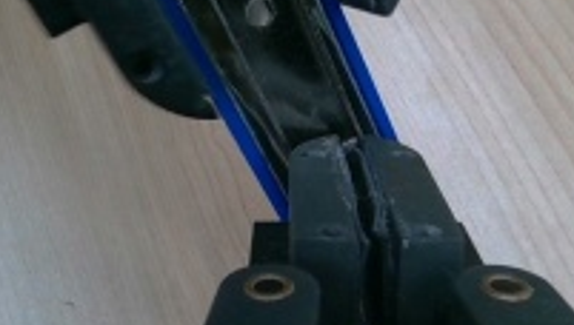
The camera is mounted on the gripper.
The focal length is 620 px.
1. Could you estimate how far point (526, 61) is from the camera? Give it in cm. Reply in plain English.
Depth: 17.8 centimetres.
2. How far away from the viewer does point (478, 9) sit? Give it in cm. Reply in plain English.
Its depth is about 18.5 centimetres.
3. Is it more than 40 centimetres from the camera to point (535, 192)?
no
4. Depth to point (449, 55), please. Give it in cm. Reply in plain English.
The camera is 18.0 centimetres from point (449, 55).
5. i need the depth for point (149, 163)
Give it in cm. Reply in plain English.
Estimated at 17.4 centimetres.
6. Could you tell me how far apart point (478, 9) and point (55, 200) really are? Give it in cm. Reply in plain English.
Around 13.4 centimetres, point to point.
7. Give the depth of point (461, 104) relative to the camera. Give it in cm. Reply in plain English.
I'd estimate 17.5 centimetres.
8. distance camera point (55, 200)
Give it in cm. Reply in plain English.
The depth is 17.3 centimetres.
